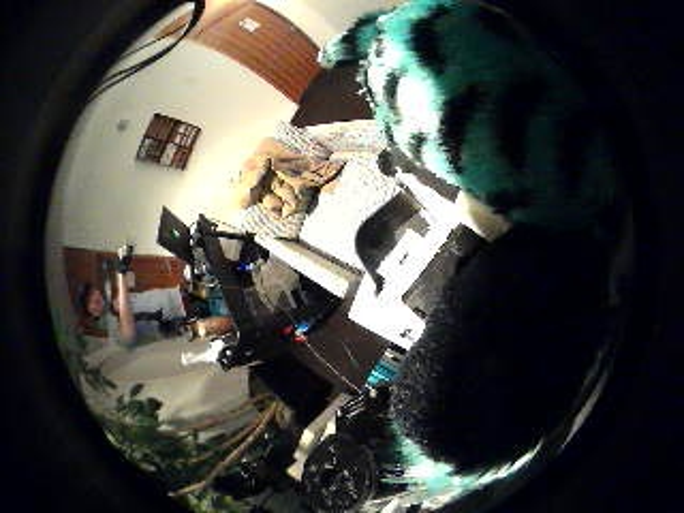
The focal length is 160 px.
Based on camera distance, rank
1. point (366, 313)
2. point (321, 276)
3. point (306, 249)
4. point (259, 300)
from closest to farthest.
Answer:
point (366, 313)
point (321, 276)
point (306, 249)
point (259, 300)

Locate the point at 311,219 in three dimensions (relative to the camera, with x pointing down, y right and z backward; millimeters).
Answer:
(-200, -170, -946)

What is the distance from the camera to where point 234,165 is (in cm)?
164.7

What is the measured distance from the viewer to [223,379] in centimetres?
129.3

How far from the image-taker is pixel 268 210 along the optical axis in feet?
2.509

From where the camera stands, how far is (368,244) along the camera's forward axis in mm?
313

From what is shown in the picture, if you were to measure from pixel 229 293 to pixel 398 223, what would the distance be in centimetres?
74.4

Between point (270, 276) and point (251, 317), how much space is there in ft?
1.699

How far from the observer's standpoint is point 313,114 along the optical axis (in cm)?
167.8

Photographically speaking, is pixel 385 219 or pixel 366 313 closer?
pixel 385 219

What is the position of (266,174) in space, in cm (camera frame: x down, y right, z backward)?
(-36.4, -34.0, -66.2)

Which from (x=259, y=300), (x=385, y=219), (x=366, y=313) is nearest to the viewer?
(x=385, y=219)

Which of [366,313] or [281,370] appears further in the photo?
[281,370]

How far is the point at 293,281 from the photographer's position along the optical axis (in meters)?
1.063

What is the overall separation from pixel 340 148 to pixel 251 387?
2035mm

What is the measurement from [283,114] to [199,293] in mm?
2484

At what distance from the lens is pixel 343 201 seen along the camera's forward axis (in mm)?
834

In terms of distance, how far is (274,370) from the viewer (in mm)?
1110

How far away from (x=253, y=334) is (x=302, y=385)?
0.909 m

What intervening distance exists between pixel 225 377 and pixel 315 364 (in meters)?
1.258

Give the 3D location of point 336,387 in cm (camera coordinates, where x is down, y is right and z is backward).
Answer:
(118.6, -2.3, -113.5)

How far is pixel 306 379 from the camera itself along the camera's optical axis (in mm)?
1159

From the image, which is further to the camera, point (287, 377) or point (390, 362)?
point (287, 377)
